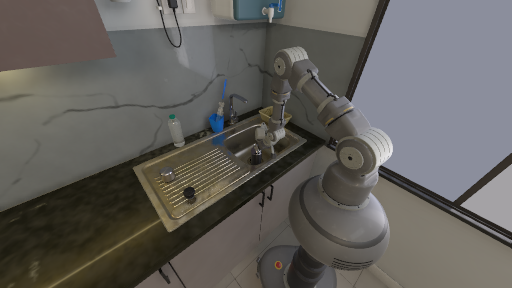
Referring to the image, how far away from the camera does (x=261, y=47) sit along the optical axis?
4.209 ft

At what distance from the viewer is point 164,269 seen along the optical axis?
73.8cm

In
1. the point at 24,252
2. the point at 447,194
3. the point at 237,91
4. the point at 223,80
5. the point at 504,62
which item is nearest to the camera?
the point at 504,62

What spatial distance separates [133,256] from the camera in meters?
0.658

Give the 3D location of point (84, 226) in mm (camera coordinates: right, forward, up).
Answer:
(-676, 735, -325)

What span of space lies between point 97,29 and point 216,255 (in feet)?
3.475

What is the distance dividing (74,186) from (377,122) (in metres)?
1.522

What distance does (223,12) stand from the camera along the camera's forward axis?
34.74 inches

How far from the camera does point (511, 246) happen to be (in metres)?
0.748

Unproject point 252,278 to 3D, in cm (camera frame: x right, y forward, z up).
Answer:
(-2.5, 134.6, -97.1)

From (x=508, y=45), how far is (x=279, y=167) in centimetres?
91.5

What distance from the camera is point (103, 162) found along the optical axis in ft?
3.111

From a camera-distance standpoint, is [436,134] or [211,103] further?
[211,103]

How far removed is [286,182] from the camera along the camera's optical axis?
47.22 inches

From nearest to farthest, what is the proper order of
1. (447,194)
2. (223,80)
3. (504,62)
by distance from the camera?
(504,62), (447,194), (223,80)

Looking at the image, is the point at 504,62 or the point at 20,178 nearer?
the point at 504,62

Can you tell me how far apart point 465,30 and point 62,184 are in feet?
5.715

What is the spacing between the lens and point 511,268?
31.57 inches

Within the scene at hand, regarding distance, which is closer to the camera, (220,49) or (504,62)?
(504,62)

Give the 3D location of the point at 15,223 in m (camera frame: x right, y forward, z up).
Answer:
(-0.947, 0.734, -0.313)

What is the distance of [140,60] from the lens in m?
0.847

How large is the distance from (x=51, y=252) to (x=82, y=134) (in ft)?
1.519

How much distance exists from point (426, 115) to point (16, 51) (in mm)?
1329
